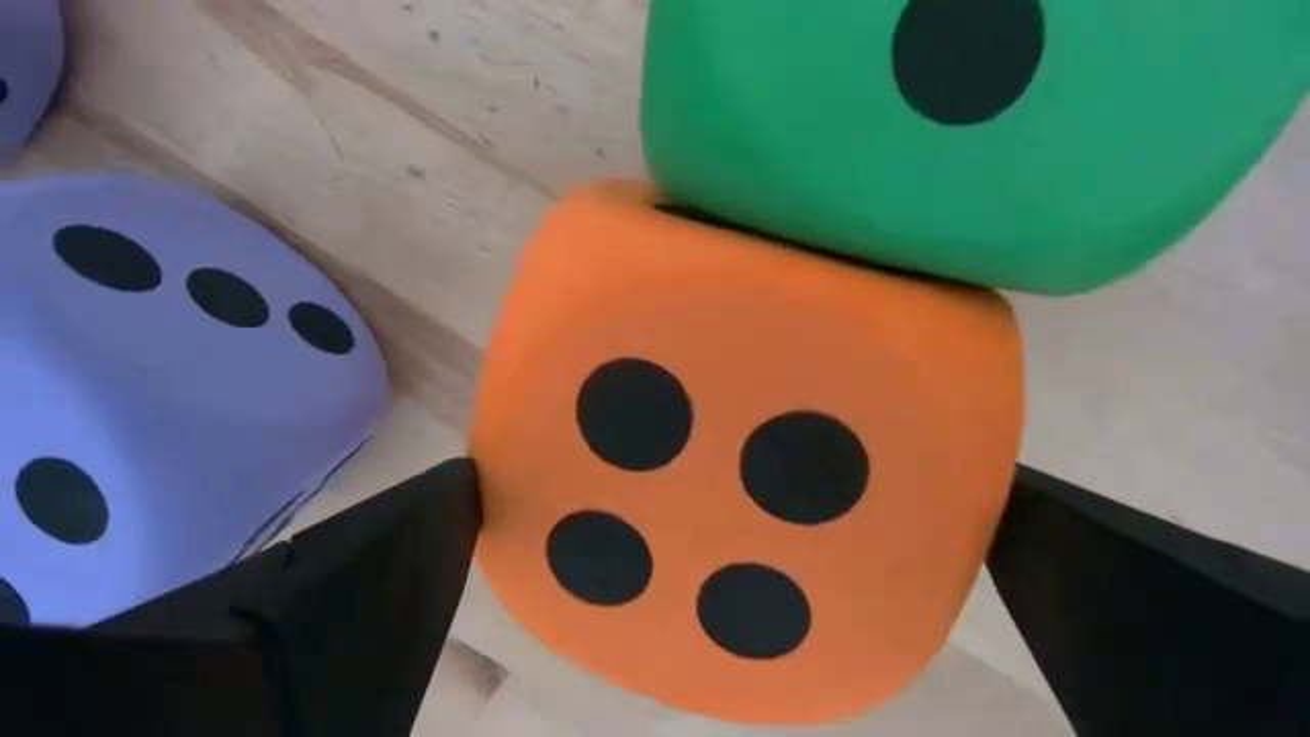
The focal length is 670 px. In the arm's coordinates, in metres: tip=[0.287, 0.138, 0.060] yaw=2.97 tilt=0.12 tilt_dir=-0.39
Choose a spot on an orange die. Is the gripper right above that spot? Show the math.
Orange die: at (748, 451)
Spot straight below the gripper: (723, 489)
Offset right in the picture: about 0.004 m
Offset up in the picture: about 0.015 m
Picture right, in the arm's axes = (cos(yaw), sin(yaw)) = (cos(2.97), sin(2.97)) = (-0.985, 0.171)
Picture up, in the arm's axes = (-sin(yaw), cos(yaw)) = (-0.171, -0.985)
Move = offset right * picture right + offset up * picture up = 0.004 * (-0.985, 0.171) + 0.015 * (-0.171, -0.985) = (-0.007, -0.014) m
New position = tip + move = (0.287, 0.138) + (-0.007, -0.014) = (0.280, 0.124) m
Distance to move = sqrt((-0.007)^2 + (-0.014)^2) = 0.016 m
Lined up (within 0.02 m)? 0.016 < 0.02, so yes
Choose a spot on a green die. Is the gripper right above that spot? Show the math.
Green die: at (942, 123)
Spot straight below the gripper: (723, 489)
Offset right in the picture: about 0.022 m
Offset up in the picture: about 0.055 m
Picture right, in the arm's axes = (cos(yaw), sin(yaw)) = (cos(2.97), sin(2.97)) = (-0.985, 0.171)
Picture up, in the arm's axes = (-sin(yaw), cos(yaw)) = (-0.171, -0.985)
Move = offset right * picture right + offset up * picture up = 0.022 * (-0.985, 0.171) + 0.055 * (-0.171, -0.985) = (-0.031, -0.050) m
New position = tip + move = (0.287, 0.138) + (-0.031, -0.050) = (0.256, 0.088) m
Distance to move = sqrt((-0.031)^2 + (-0.050)^2) = 0.059 m
Lined up (within 0.02 m)? 0.059 >= 0.02, so no
